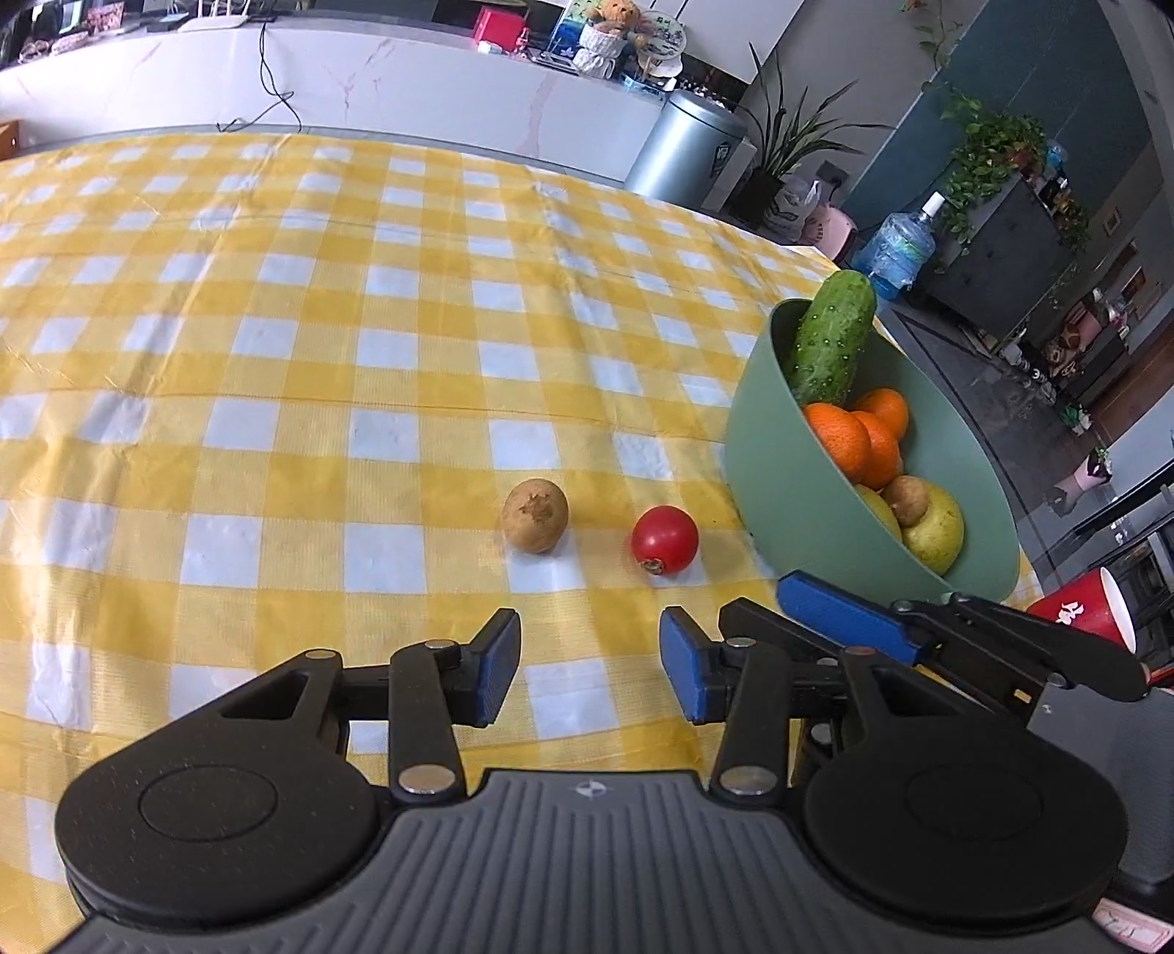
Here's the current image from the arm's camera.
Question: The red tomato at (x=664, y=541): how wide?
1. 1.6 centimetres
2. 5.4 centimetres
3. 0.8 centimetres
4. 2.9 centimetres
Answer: 4

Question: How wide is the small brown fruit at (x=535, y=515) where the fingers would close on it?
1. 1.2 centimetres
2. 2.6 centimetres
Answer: 2

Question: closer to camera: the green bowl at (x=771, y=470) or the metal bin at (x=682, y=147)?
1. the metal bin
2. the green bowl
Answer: 2

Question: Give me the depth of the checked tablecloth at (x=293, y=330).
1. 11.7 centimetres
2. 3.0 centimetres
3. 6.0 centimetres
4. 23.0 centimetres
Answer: 4

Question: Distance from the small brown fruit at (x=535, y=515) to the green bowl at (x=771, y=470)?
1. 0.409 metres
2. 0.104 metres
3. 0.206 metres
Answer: 2

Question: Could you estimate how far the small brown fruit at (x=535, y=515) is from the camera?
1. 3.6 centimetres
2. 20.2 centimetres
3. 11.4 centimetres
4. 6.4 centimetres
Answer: 2

